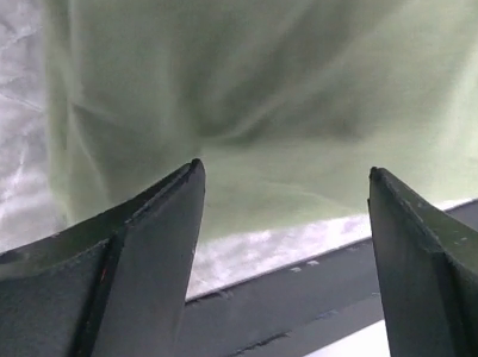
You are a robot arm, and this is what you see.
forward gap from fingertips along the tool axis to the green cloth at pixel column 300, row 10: 3.6cm
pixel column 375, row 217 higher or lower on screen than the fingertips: lower
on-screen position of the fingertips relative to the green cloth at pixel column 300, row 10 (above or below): below
